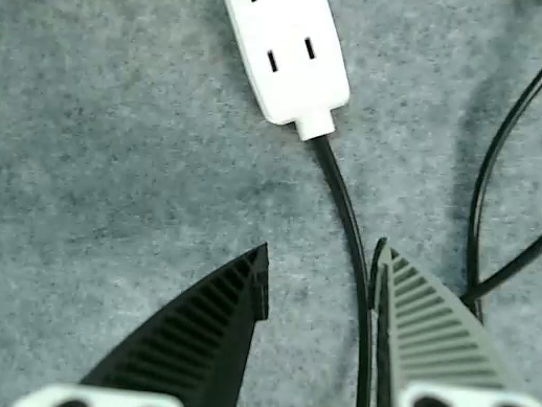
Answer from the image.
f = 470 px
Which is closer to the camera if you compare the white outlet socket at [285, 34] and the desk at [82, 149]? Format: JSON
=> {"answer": "white outlet socket"}
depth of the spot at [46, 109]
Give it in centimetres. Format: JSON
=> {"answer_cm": 17.8}
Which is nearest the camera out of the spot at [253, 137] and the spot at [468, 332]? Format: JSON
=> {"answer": "spot at [468, 332]"}
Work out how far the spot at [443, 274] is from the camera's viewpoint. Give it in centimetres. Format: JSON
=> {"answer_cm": 15.7}
